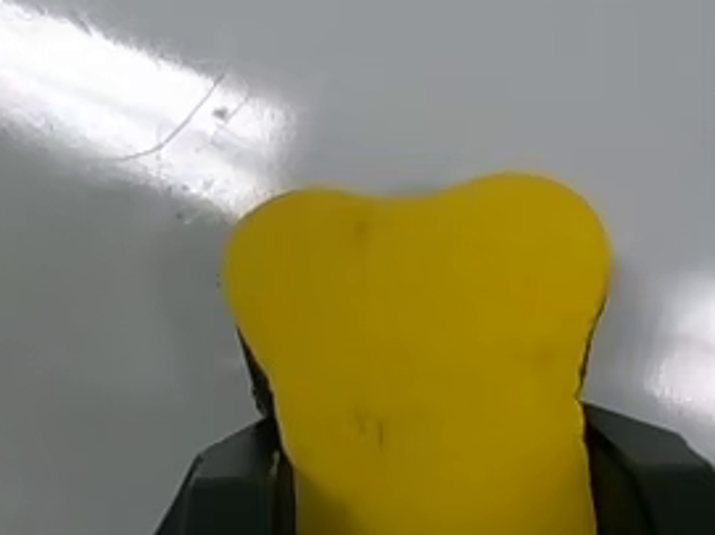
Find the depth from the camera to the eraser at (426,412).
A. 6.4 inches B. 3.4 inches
B.
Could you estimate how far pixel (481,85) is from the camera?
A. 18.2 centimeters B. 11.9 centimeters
B.
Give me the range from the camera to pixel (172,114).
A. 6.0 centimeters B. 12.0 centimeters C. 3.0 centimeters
B.
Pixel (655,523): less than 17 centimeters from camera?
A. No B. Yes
B.
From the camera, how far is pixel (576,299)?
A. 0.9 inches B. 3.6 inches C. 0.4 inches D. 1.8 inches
B.
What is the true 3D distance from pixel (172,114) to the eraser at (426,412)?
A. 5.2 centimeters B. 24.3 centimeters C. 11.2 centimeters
A.
